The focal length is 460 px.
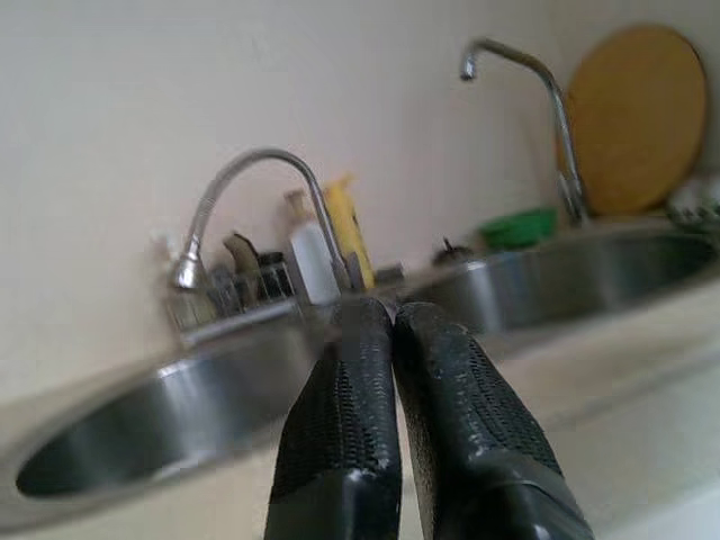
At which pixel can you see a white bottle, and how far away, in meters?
(306, 248), 0.733 meters

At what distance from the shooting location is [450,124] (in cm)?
83.4

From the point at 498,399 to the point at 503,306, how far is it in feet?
2.315

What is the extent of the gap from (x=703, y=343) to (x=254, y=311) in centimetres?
58.1

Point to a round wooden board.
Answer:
(636, 118)

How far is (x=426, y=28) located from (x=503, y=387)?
895 millimetres

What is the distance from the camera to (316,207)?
2.237 ft

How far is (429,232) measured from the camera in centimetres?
83.3

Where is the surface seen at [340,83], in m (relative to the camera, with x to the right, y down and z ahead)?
(-0.038, -0.331, 0.804)

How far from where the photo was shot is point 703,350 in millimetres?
267

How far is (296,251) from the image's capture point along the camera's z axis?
2.413ft

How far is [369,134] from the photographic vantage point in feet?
2.651

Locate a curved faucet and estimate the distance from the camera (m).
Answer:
[208, 200], 0.561 m

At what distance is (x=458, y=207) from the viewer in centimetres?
84.3

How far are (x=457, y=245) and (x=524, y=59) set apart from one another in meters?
0.362

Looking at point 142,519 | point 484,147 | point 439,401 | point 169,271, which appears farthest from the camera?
point 484,147

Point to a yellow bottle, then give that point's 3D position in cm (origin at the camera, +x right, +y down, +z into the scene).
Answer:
[348, 226], at (-2.3, -7.3, 76.1)

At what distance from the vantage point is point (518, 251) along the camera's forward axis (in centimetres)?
74.7

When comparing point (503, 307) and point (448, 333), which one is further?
point (503, 307)

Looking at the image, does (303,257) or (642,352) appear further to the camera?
(303,257)

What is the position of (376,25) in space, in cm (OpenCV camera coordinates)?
(2.6, -44.2, 81.7)
